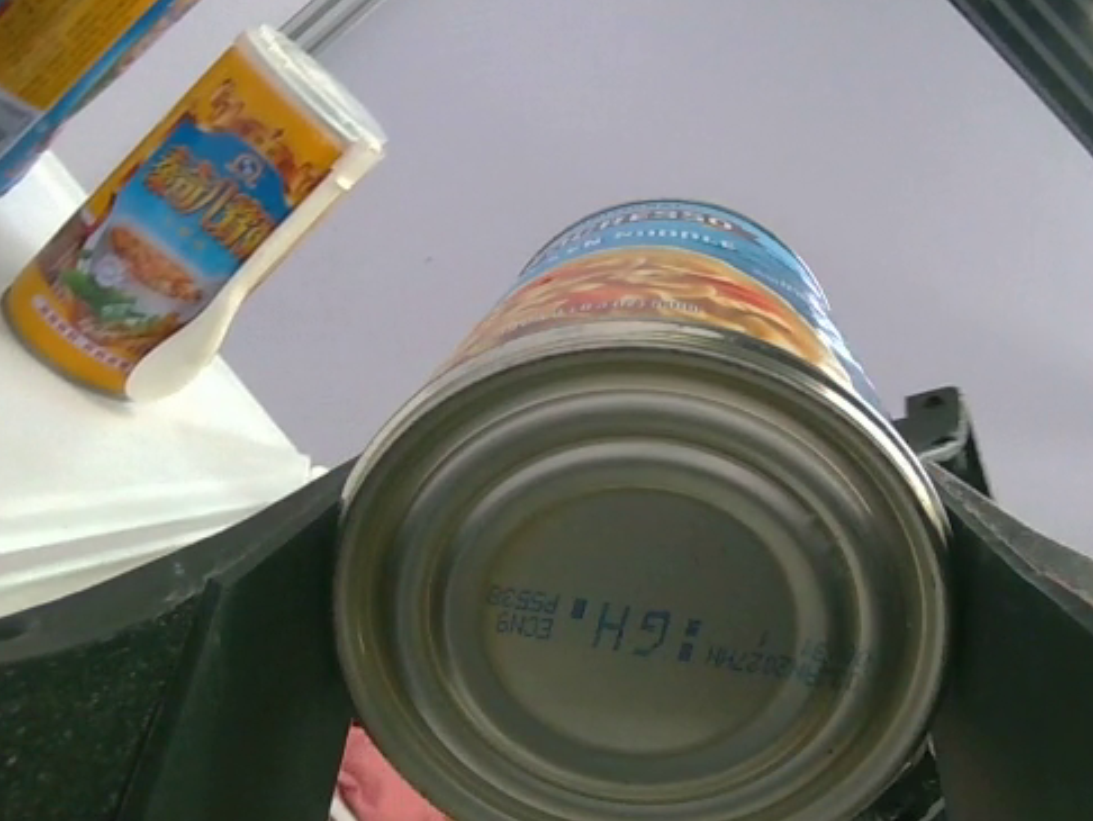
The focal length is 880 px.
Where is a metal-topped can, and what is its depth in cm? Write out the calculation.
Position in the image: (644, 583)
Edge pixels: (439, 373), (895, 777)
Span in pixels = √((895 − 439)² + (777 − 373)²) = 609 px
Actual span ≈ 7.8 cm
Depth = focal length × actual span ÷ span in pixels = 880 × 7.8 ÷ 609 = 11.3 cm
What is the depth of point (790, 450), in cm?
10.3
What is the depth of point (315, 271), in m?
0.883
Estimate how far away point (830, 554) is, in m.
0.105
